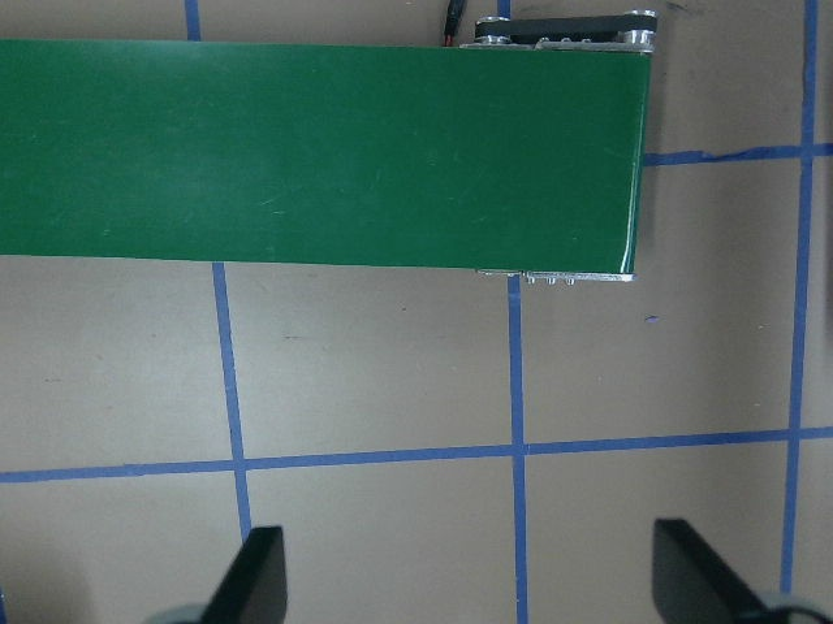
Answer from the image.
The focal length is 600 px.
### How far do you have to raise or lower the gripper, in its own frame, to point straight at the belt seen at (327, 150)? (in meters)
Move the gripper 0.147 meters up.

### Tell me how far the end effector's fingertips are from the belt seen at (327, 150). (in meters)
I estimate 0.321 meters.

